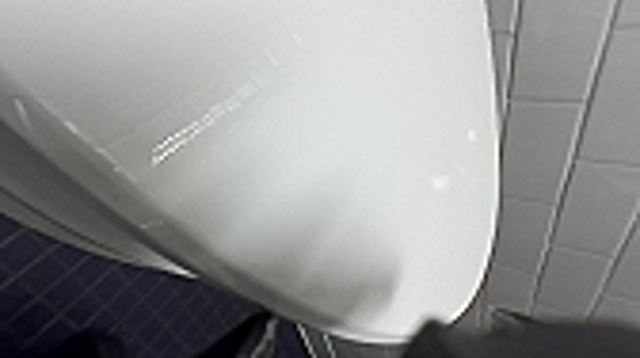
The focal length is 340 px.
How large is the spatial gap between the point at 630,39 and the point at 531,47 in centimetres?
9.2

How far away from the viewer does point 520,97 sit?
0.444 m

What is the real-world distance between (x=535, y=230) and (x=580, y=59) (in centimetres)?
27.3

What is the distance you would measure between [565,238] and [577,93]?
0.241 metres

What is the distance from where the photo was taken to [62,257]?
1.908 feet

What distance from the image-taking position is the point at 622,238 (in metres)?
0.499

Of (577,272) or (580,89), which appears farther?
(577,272)

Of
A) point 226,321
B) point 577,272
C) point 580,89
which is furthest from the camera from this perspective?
point 226,321

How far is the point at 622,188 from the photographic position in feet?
1.506

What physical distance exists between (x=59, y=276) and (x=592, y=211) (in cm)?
85.5

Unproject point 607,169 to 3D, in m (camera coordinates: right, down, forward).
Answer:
(0.390, -0.025, 0.452)

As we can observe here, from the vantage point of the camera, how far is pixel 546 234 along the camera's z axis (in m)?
0.545

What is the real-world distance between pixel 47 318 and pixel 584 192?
2.848ft

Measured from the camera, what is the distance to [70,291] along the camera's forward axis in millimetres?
600

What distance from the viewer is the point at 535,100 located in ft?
1.443

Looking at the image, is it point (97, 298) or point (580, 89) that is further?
point (97, 298)

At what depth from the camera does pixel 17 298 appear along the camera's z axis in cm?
53.4

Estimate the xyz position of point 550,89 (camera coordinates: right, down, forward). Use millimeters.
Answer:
(294, -124, 425)

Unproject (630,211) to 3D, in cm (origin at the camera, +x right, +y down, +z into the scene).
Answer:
(43.8, 3.2, 47.1)

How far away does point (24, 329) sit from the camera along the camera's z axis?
0.547m

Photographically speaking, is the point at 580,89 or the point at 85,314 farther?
the point at 85,314

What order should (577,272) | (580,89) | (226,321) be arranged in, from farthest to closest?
(226,321), (577,272), (580,89)

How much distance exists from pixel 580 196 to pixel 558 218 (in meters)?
0.051
